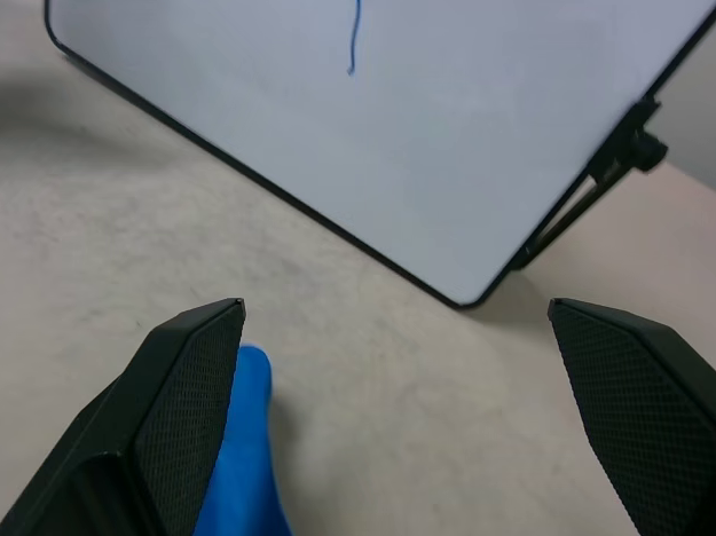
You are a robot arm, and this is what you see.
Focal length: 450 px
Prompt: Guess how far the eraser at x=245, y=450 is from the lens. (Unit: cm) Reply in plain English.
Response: In this image, the depth of the eraser at x=245, y=450 is roughly 13.4 cm.

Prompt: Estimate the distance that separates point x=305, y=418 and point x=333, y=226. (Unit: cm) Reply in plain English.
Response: Taking depth into account, point x=305, y=418 and point x=333, y=226 are 11.5 cm apart.

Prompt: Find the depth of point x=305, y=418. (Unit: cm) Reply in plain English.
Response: Point x=305, y=418 has a depth from the camera of 17.9 cm.

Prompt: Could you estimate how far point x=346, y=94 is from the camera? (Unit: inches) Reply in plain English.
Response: Relative to the camera, point x=346, y=94 sits at a depth of 8.7 in.

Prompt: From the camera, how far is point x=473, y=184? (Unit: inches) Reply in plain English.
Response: The range from the camera to point x=473, y=184 is 8.5 in.

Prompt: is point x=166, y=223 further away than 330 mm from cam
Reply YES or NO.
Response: NO.

